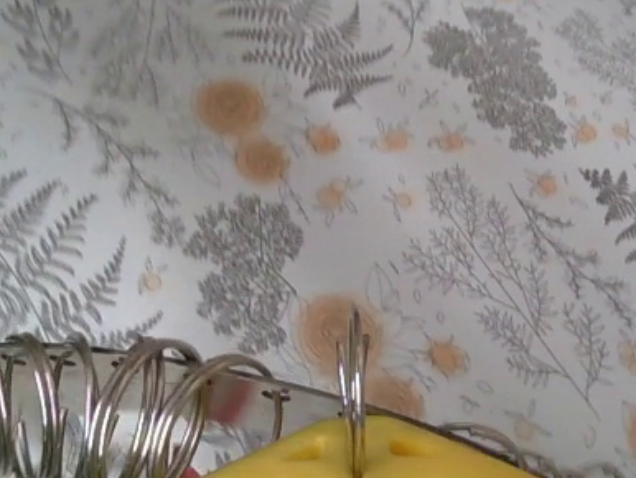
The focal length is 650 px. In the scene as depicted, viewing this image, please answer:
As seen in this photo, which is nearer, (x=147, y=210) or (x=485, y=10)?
(x=147, y=210)

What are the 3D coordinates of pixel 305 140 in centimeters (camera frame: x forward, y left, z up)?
(36.6, 0.7, 5.6)

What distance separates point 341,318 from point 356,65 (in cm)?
17.2

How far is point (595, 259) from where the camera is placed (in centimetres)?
36.0

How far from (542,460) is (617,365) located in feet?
0.252

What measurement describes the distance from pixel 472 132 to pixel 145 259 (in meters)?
0.208

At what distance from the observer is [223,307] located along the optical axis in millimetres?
310

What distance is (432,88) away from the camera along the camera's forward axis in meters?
0.404

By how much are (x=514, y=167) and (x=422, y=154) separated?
0.192 feet

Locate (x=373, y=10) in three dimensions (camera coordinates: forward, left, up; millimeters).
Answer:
(430, -38, 156)

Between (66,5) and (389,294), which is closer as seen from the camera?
(389,294)

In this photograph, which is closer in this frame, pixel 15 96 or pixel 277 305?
pixel 277 305

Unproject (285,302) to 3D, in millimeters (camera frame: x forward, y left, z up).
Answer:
(316, 15, -30)

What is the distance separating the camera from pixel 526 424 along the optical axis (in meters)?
0.306

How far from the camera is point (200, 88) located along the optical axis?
372 millimetres

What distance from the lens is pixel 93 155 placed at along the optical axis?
1.111 ft

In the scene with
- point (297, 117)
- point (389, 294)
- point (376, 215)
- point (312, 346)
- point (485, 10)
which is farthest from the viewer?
point (485, 10)

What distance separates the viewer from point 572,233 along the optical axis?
0.366 meters

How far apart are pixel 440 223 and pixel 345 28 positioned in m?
0.153

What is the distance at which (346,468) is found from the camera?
7.5 centimetres

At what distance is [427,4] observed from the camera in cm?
44.4

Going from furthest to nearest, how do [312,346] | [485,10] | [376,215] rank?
[485,10], [376,215], [312,346]

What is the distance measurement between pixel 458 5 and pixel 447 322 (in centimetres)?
24.6
